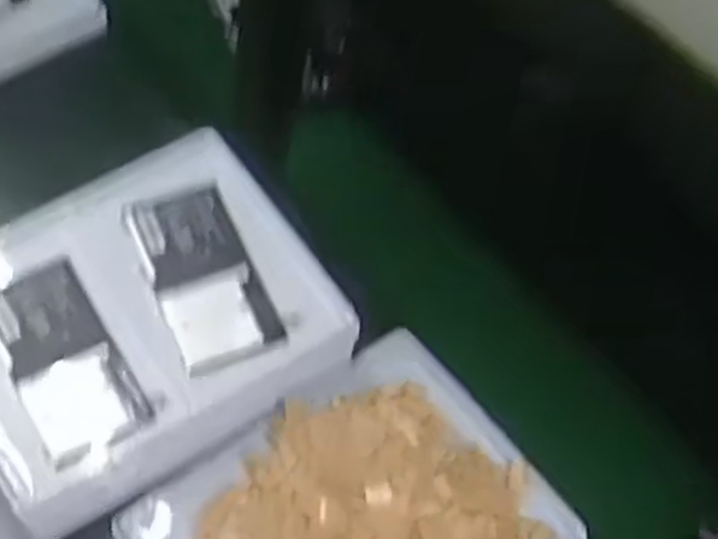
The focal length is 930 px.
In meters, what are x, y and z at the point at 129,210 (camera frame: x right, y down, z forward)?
(-0.209, -0.054, 0.839)

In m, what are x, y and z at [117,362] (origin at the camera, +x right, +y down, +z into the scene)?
(-0.204, 0.078, 0.766)

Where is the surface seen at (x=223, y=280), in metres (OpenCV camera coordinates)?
(-0.121, 0.010, 0.825)

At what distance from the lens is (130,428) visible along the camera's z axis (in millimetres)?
750

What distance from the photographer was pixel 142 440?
2.468 feet

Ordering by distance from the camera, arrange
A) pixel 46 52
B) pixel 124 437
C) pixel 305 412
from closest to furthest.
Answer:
pixel 124 437 < pixel 305 412 < pixel 46 52

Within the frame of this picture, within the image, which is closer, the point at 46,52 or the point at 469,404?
the point at 469,404

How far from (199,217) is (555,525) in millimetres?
413

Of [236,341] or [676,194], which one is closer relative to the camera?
[236,341]

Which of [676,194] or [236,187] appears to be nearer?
[236,187]

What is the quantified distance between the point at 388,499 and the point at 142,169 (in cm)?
37.2

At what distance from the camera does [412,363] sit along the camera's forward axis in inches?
34.93

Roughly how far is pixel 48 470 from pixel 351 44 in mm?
598

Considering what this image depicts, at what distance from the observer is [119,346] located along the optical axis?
0.772 meters

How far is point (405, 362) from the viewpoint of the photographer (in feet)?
2.907

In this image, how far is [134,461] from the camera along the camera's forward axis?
0.752 metres

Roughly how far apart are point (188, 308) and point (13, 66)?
400 mm

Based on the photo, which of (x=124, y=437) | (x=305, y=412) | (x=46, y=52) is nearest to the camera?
(x=124, y=437)

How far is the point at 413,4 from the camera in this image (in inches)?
40.94

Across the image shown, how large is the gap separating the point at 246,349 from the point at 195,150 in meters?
0.209

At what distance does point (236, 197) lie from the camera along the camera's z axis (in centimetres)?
85.5

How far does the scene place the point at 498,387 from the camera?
3.396ft

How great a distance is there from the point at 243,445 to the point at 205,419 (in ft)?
0.161
